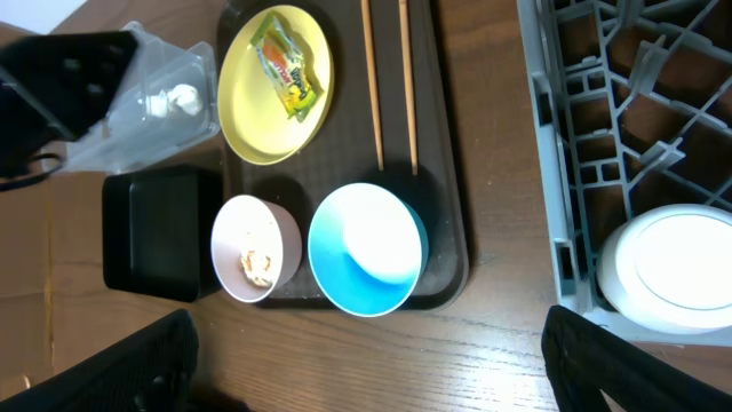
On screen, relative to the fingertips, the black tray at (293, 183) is higher.
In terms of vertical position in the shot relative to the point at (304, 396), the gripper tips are further up.
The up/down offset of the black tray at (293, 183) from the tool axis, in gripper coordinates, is 0.089 meters down.
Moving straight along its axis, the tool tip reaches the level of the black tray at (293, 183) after 0.337 meters.
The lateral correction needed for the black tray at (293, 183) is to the left.
